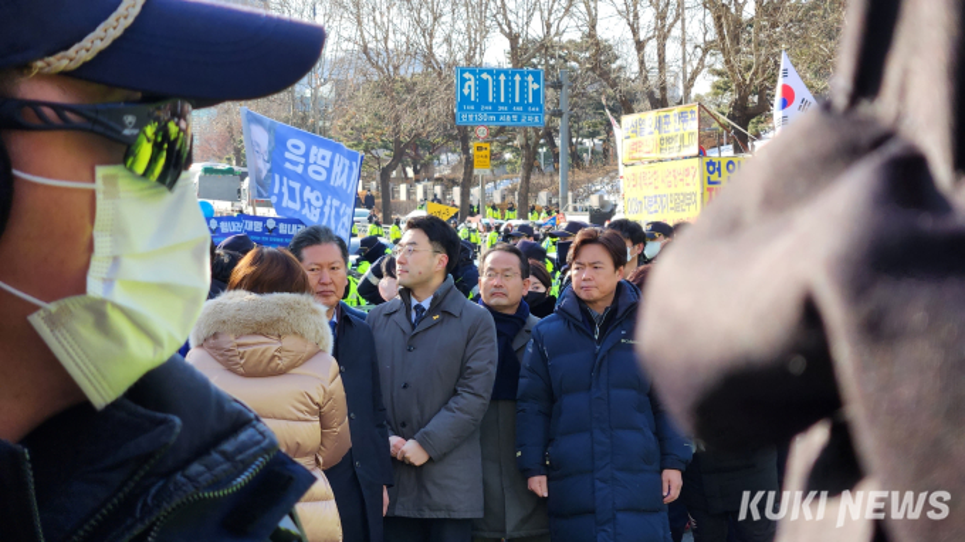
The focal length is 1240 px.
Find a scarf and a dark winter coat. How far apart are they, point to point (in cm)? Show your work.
Scarf: at (507, 351), depth ≈ 477.7 cm
Dark winter coat: at (437, 399), depth ≈ 446.7 cm
Offset across the image ≈ 29.9 cm
Depth offset = 477.7 - 446.7 = 31.0 cm
Distance = √(offset across the image² + depth offset²) = √(29.9² + 31.0²) = 43.1 cm
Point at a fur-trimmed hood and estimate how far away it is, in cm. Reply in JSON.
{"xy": [263, 331], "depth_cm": 362.5}
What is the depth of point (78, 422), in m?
2.346
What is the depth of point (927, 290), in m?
1.934
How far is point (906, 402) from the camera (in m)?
1.938
